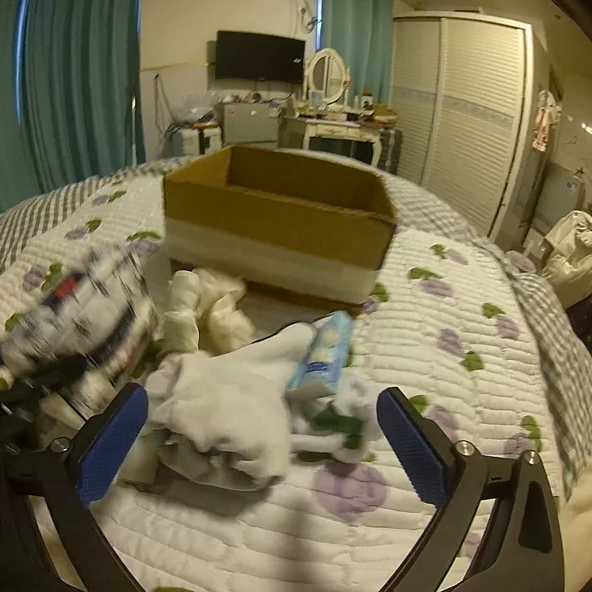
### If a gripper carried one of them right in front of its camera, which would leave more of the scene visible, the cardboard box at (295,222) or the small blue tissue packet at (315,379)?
the small blue tissue packet

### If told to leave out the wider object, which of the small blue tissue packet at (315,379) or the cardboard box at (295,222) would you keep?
the small blue tissue packet

